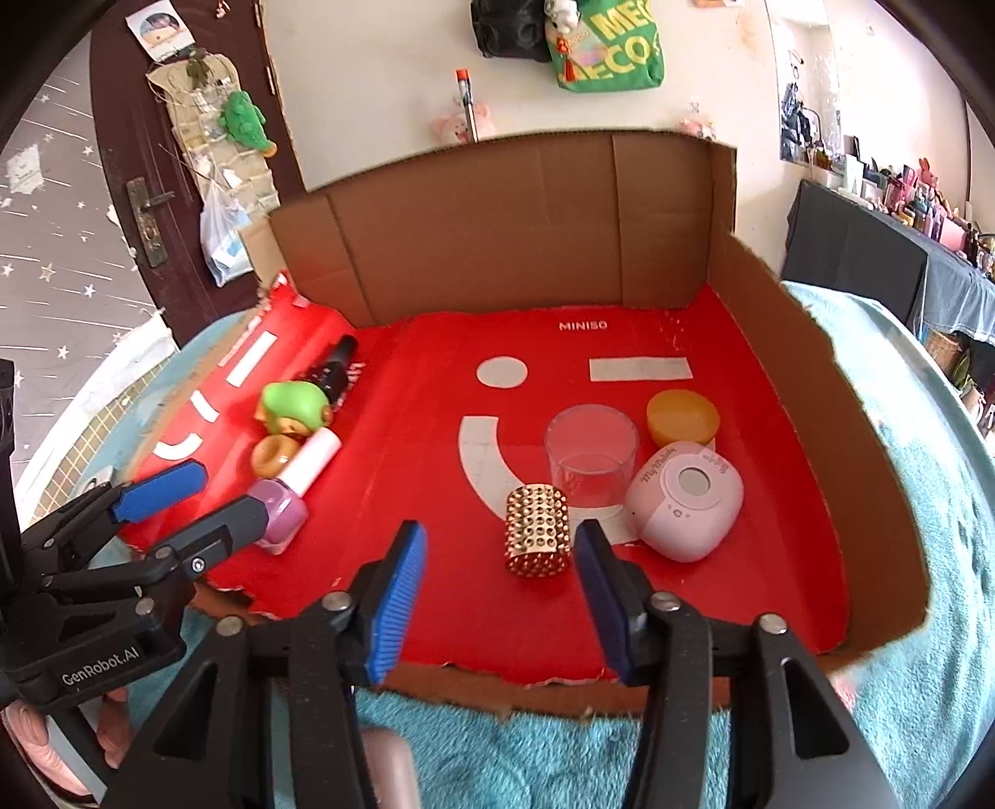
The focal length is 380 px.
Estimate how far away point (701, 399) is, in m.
0.174
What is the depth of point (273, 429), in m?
0.205
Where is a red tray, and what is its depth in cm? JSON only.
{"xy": [423, 386], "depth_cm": 24.0}
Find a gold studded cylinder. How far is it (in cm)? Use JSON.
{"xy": [539, 529], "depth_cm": 13.5}
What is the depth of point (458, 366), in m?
0.251
